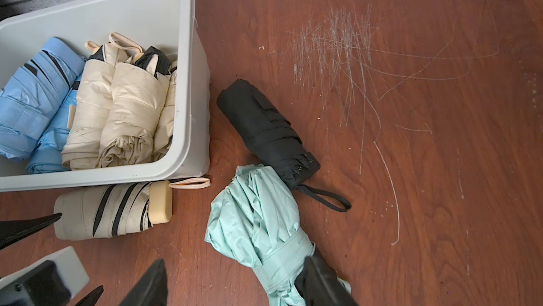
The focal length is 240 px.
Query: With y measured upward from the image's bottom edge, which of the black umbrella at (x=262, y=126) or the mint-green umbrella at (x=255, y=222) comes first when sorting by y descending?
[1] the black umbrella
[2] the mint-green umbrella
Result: 1
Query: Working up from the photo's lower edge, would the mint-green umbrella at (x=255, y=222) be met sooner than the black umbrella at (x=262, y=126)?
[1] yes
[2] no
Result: 1
